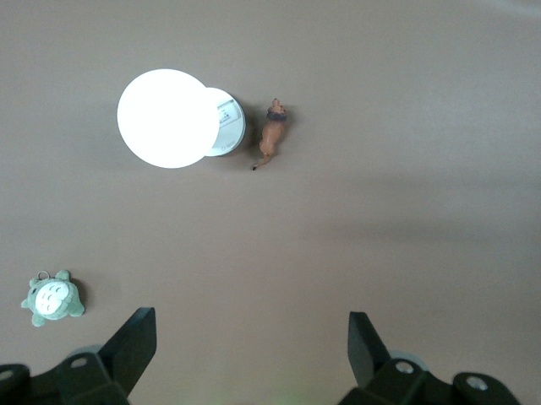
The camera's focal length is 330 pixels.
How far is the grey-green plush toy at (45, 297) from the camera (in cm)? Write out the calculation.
Physical size ≈ 11.9 cm
Opposite edges: (21, 304), (78, 289)
Size in the image = √((78 - 21)² + (304 - 289)²) = 59 px
Depth = focal length · physical size / size in the image = 330 · 11.9 / 59 = 66.6 cm
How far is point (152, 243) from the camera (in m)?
0.650
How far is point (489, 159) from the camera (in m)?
0.601
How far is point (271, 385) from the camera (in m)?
0.701
